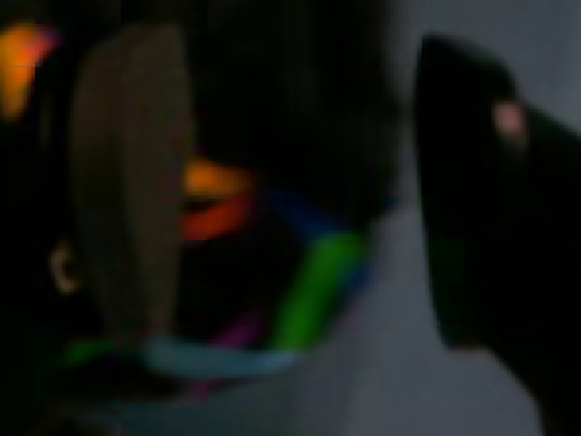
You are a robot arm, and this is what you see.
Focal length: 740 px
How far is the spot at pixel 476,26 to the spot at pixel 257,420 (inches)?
4.8 inches
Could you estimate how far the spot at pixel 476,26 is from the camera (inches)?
7.5 inches
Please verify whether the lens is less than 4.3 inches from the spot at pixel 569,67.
no
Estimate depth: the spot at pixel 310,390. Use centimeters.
20.4 centimeters
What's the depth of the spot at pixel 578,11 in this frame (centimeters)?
18.7 centimeters
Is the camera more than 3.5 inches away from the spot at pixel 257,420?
yes
